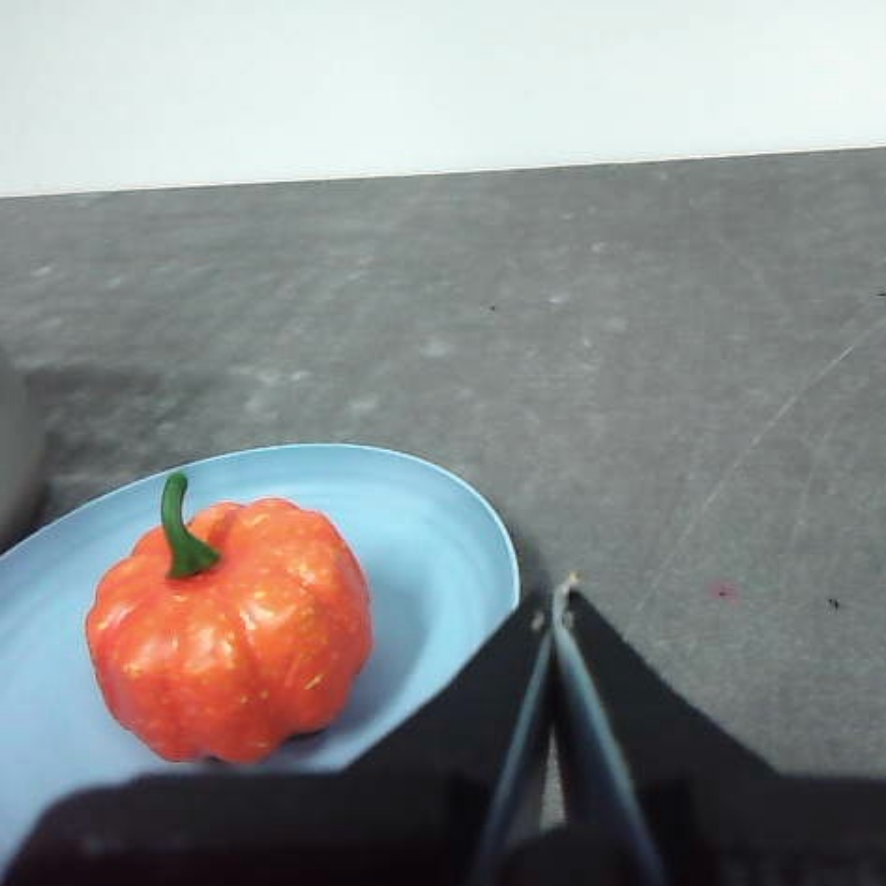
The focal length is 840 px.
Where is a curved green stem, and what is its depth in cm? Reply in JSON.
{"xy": [195, 557], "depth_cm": 24.2}
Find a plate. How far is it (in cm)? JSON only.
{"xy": [34, 735], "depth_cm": 26.9}
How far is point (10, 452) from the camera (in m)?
0.322
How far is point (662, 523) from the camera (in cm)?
32.8
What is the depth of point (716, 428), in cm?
37.8
